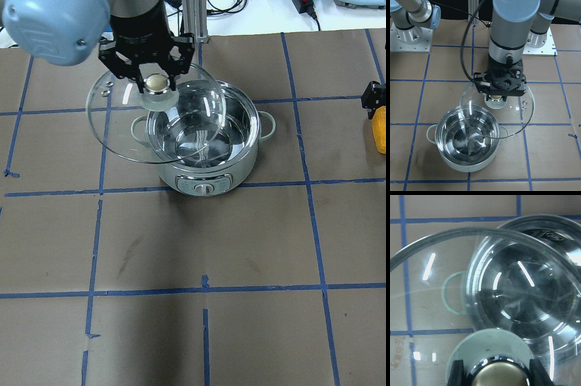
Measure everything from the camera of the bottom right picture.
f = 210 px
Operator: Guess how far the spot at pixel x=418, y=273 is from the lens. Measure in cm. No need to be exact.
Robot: 44
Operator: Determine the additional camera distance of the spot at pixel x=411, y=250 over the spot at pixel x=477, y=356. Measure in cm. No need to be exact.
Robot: 5
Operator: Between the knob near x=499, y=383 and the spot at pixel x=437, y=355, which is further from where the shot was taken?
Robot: spot at pixel x=437, y=355
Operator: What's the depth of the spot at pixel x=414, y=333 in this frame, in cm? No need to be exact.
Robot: 46
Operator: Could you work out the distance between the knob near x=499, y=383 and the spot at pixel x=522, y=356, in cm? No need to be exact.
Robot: 3
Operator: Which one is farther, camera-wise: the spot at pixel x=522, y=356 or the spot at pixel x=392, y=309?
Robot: spot at pixel x=392, y=309
